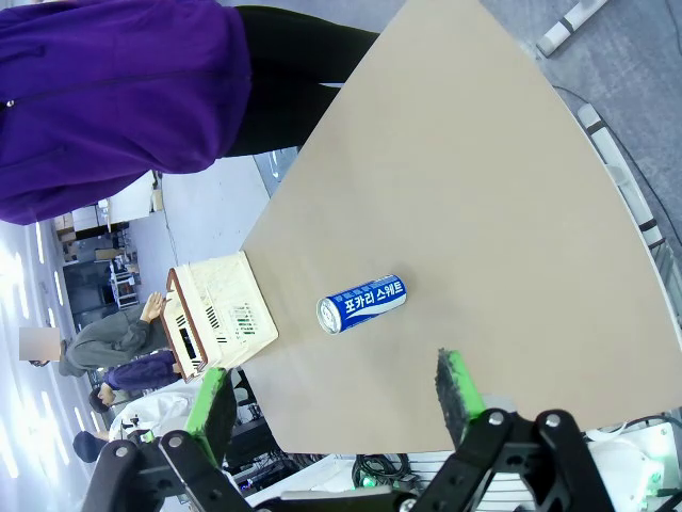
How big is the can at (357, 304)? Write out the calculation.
Real span: about 14.0 cm
Opposite edges: (319, 320), (405, 286)
Span in the image = sqrt((405 - 319)^2 + (320 - 286)^2) = 92 px
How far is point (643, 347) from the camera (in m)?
0.310
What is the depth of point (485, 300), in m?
0.471
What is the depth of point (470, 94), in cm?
41.4
